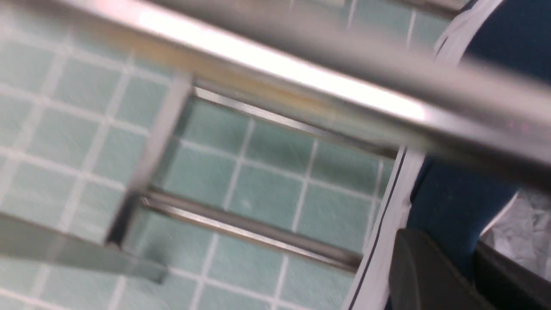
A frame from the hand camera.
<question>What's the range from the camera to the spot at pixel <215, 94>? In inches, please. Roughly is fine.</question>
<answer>8 in</answer>
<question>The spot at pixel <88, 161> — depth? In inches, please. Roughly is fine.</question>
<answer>11 in</answer>
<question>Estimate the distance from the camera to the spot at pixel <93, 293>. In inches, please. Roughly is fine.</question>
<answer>10 in</answer>
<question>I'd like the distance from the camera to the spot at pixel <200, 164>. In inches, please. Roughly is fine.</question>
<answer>11 in</answer>
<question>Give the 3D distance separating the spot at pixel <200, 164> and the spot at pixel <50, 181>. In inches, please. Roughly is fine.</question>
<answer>4 in</answer>
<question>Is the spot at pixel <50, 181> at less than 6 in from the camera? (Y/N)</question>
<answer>N</answer>
